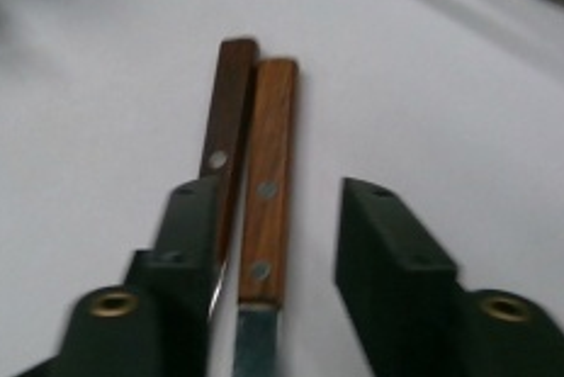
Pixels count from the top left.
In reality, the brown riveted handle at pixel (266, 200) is 1.2 centimeters wide.
